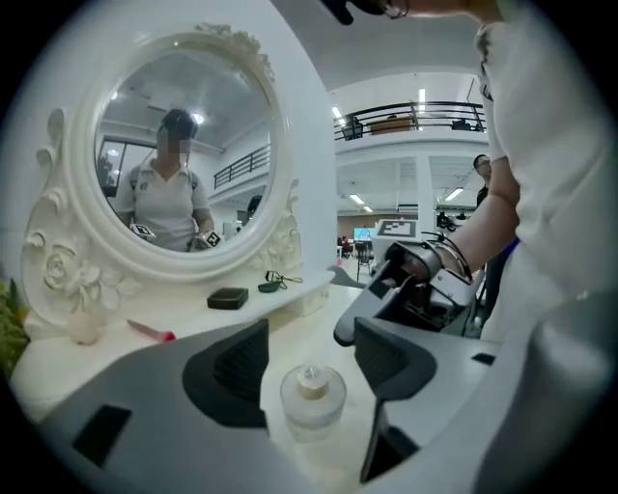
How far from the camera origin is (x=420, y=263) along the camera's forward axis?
13.8 centimetres

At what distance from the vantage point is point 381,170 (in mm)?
2719

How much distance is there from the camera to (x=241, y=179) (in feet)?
12.653

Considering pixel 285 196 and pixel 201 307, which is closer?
pixel 201 307

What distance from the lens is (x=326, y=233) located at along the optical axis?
787mm

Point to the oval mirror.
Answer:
(179, 165)

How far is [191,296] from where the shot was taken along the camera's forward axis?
216 mm

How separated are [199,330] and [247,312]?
8.3cm

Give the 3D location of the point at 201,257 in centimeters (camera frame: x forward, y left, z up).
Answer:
(23.1, 19.9, -1.7)

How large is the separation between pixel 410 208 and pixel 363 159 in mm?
2997

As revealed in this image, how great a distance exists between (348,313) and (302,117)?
714 mm

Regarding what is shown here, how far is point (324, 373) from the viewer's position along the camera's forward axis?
0.194 m

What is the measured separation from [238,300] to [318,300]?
0.762 ft

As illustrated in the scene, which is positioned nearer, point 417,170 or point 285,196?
point 285,196

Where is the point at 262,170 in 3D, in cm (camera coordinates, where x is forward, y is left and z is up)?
(348.5, 126.4, 206.1)

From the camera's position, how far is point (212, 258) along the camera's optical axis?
248mm

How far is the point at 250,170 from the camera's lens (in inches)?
145.94

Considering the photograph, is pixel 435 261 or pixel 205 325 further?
pixel 205 325
